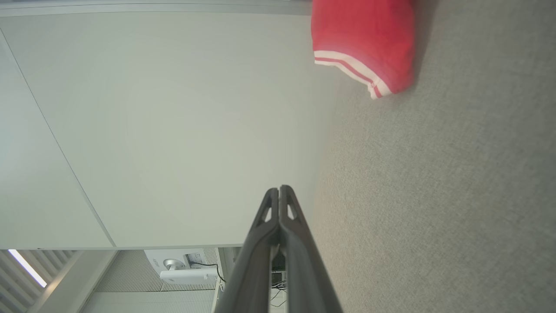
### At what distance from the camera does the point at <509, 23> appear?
Roughly 10.0cm.

